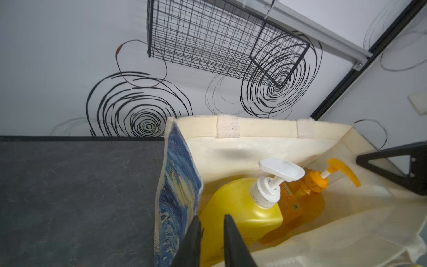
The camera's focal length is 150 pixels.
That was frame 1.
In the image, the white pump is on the right.
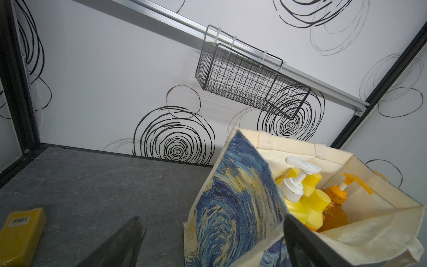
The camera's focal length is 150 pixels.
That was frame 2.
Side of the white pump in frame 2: right.
